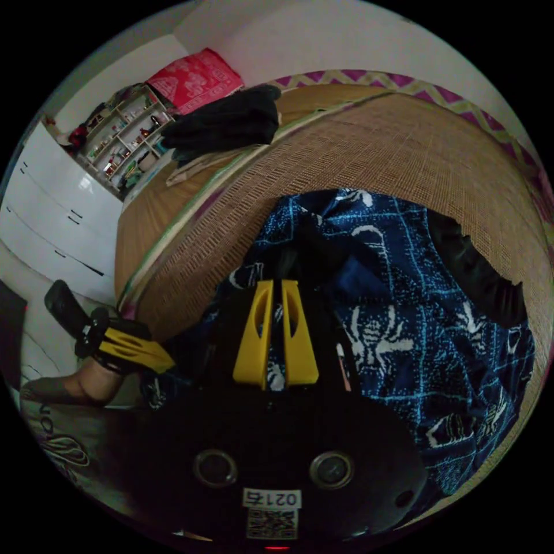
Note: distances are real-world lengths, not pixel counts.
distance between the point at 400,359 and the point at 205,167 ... 0.62 m.
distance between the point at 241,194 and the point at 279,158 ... 0.13 m.
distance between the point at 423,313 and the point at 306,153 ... 0.36 m.
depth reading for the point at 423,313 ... 0.12 m.
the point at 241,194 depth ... 0.29 m.
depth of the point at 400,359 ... 0.12 m.
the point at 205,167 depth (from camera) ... 0.41 m.
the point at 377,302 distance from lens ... 0.15 m.
